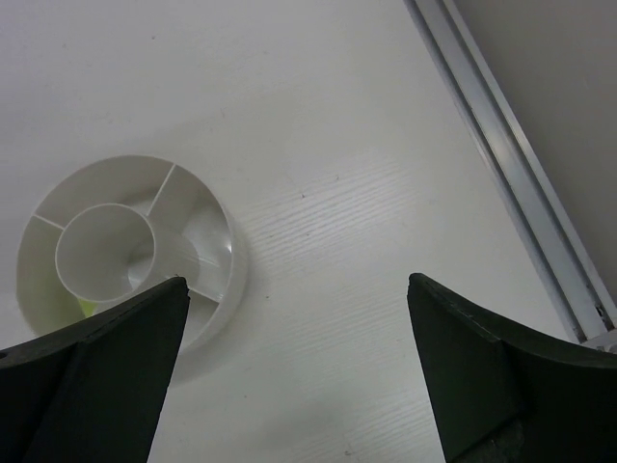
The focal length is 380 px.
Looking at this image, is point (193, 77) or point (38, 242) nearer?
point (38, 242)

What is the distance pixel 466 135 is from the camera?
376 mm

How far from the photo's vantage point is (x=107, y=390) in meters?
0.090

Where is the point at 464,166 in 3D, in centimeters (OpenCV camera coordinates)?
(15.0, -6.6, 36.9)

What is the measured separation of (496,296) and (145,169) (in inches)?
12.40

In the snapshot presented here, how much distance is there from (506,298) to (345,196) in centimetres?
17.4

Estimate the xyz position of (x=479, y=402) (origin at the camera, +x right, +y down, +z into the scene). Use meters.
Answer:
(0.038, 0.038, 0.086)

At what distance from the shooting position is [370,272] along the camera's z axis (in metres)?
0.347

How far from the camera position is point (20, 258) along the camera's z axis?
0.252 metres

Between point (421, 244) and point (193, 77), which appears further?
point (193, 77)

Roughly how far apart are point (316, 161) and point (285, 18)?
0.164 meters

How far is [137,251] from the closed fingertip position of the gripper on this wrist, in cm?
19.2

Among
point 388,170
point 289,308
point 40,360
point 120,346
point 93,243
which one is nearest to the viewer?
point 40,360

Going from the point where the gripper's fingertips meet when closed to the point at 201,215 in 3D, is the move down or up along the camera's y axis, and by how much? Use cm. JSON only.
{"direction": "up", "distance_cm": 3.6}

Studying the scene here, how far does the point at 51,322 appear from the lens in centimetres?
25.2

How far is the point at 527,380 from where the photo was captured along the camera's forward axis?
66 millimetres

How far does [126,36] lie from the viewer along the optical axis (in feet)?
1.288

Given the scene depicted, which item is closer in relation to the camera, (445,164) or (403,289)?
(403,289)

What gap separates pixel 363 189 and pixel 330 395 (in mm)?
188

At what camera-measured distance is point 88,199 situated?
0.279 metres

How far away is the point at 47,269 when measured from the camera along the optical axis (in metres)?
0.261

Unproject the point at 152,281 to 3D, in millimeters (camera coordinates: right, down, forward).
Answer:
(-98, 29, 235)

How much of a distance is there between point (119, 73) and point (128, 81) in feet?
0.045

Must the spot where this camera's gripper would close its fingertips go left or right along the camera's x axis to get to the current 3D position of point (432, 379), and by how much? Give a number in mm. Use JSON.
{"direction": "right", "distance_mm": 44}

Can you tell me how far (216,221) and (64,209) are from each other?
11.9cm

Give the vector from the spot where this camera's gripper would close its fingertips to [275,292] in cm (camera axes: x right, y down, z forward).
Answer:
(-2.6, 3.3, 19.3)

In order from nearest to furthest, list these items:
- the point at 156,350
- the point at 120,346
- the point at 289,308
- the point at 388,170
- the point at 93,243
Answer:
the point at 120,346, the point at 156,350, the point at 93,243, the point at 289,308, the point at 388,170
